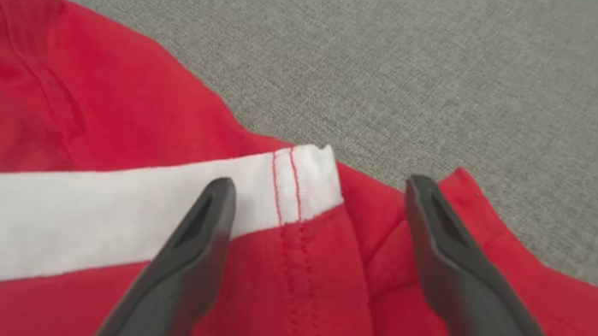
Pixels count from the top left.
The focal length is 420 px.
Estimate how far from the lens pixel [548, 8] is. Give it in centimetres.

18.2 centimetres

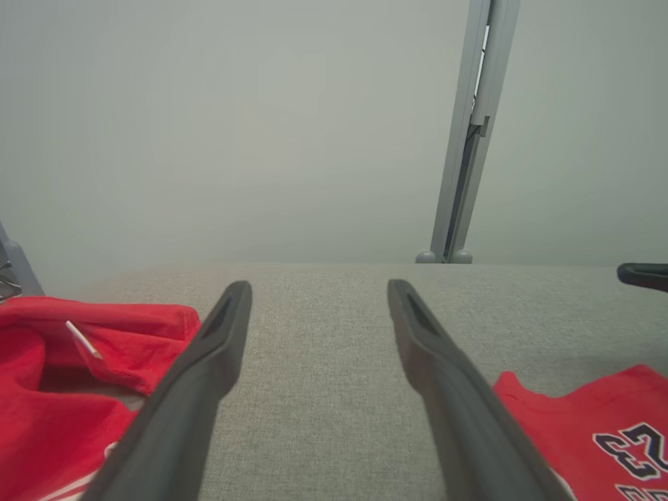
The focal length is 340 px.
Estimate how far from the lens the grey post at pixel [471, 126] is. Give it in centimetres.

61.6 centimetres

